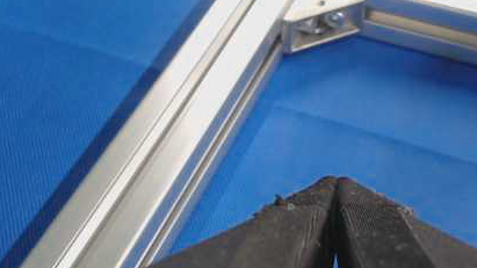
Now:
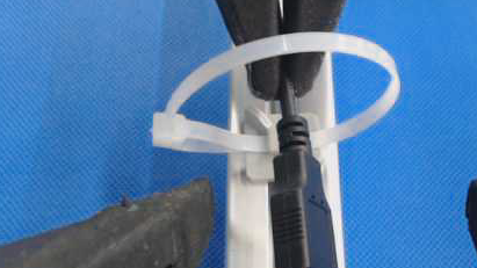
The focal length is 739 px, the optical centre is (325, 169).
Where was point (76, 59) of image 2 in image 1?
out of view
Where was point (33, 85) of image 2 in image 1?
out of view
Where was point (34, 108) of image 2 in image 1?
out of view
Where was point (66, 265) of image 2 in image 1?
on the gripper
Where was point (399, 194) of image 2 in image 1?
out of view
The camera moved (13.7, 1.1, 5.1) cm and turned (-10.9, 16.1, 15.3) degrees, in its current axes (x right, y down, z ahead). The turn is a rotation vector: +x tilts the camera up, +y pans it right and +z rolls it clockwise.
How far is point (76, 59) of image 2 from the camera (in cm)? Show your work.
Match in image 1: out of view, so can't triangulate
Estimated depth ≈ 23.7 cm
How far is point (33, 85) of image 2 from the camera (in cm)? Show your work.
Match in image 1: out of view, so can't triangulate
Estimated depth ≈ 23.0 cm
